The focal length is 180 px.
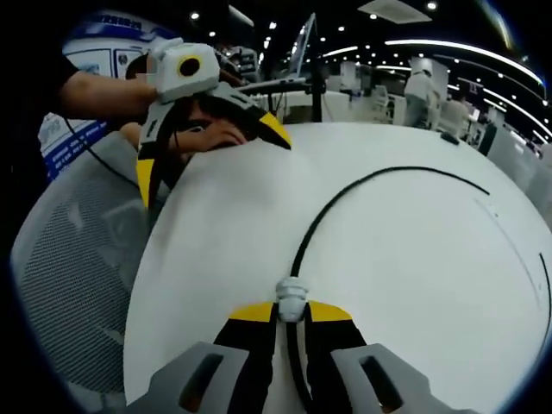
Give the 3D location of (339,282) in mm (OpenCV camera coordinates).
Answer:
(53, 63, 156)

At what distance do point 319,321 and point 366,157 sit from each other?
356 millimetres

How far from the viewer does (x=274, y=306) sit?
0.101 m

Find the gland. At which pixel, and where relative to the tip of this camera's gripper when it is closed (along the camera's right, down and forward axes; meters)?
(292, 298), offset (0.003, -0.008, -0.018)

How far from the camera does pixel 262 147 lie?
41.1cm

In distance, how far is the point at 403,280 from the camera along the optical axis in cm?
14.4

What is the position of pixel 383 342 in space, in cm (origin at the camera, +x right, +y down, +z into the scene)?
(8.3, 10.5, 10.5)

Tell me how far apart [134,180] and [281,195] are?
0.780ft

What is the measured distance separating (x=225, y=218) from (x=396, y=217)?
0.746 feet

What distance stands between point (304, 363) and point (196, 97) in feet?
0.978

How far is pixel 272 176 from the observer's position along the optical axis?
30.3 centimetres

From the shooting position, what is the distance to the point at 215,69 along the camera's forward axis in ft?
0.486

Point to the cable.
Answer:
(322, 216)

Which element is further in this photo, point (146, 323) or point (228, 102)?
point (228, 102)

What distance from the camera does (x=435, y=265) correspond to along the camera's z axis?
14.8cm

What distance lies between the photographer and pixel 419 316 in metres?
0.113

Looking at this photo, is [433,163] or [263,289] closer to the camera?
[263,289]

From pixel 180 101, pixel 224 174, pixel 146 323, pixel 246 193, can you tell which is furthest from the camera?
pixel 224 174

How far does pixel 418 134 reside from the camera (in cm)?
52.8
